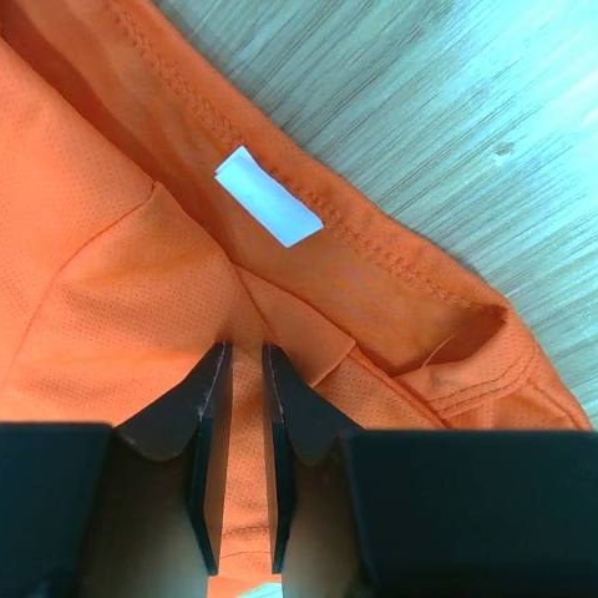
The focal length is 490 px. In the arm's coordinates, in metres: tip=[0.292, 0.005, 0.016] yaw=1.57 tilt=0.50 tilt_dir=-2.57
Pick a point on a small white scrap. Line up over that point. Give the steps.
Small white scrap: pixel (267, 199)
Going straight down, the gripper lands at: (254, 340)
Gap right in the image ≈ 0.005 m
Gap up in the image ≈ 0.048 m
Image right, in the arm's axes = (cos(yaw), sin(yaw)) = (cos(1.57), sin(1.57)) = (0.001, 1.000)
Image up, in the arm's axes = (-sin(yaw), cos(yaw)) = (-1.000, 0.001)
Move = gap right × image right + gap up × image up = 0.005 × (0.001, 1.000) + 0.048 × (-1.000, 0.001) = (-0.048, 0.005) m
New position = tip + move = (0.292, 0.005) + (-0.048, 0.005) = (0.244, 0.010) m
Length of the move = √((-0.048)² + 0.005²) = 0.048 m
Lined up before the move (within 0.02 m)? 0.048 ≥ 0.02, so no
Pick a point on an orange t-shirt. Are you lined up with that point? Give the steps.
Orange t-shirt: pixel (56, 256)
Going straight down, the gripper lands at: (254, 340)
Gap right in the image ≈ -0.068 m
Gap up in the image ≈ 0.023 m
Image right, in the arm's axes = (cos(yaw), sin(yaw)) = (cos(1.57), sin(1.57)) = (0.001, 1.000)
Image up, in the arm's axes = (-sin(yaw), cos(yaw)) = (-1.000, 0.001)
Move = gap right × image right + gap up × image up = -0.068 × (0.001, 1.000) + 0.023 × (-1.000, 0.001) = (-0.023, -0.068) m
New position = tip + move = (0.292, 0.005) + (-0.023, -0.068) = (0.269, -0.063) m
Length of the move = √((-0.023)² + (-0.068)²) = 0.072 m
Lined up (within 0.02 m)? 0.072 ≥ 0.02, so no
